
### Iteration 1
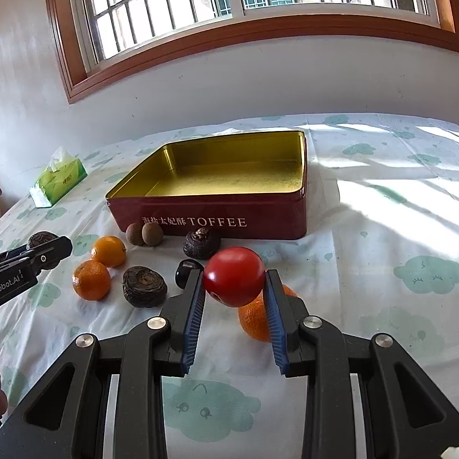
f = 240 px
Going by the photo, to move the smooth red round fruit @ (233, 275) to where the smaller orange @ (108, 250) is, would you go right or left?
left

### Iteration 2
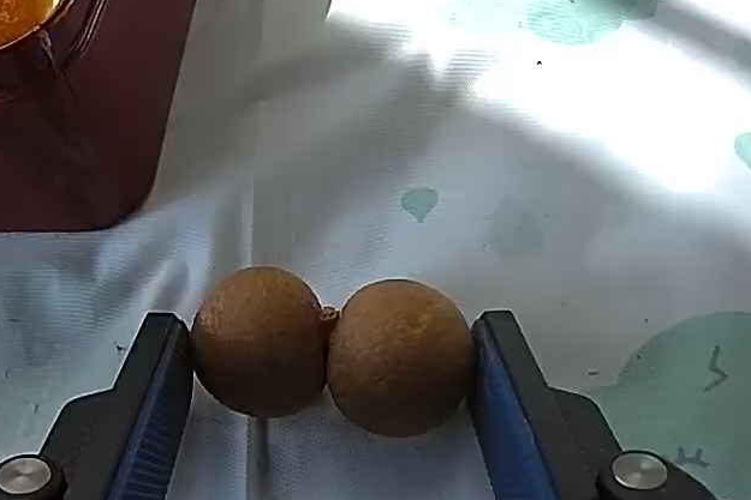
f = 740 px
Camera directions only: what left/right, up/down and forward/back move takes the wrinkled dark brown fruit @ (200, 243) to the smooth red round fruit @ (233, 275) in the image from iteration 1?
30 mm right / 1 mm down / 113 mm back
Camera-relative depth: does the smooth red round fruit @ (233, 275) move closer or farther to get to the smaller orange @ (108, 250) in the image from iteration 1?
farther
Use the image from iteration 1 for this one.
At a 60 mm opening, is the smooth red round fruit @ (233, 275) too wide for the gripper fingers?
no
